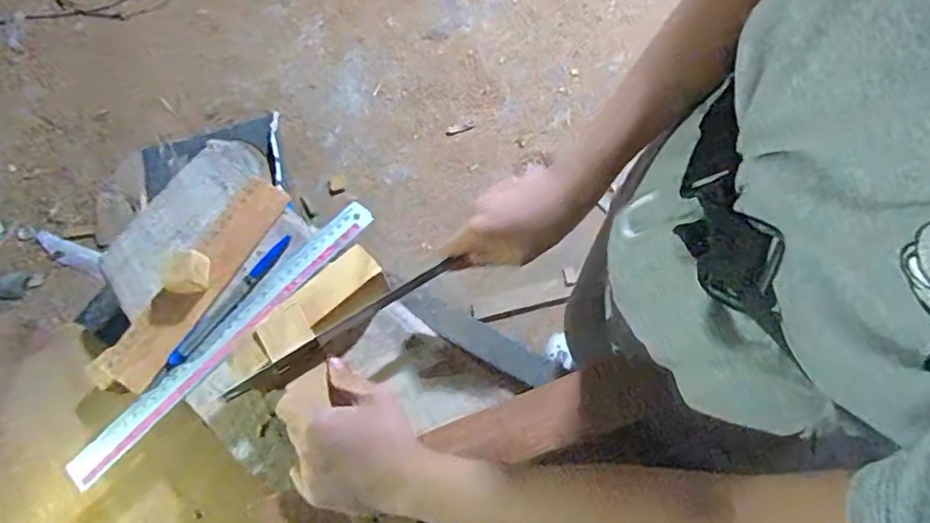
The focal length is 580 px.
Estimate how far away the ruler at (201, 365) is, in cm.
50.7
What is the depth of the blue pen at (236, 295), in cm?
51.1
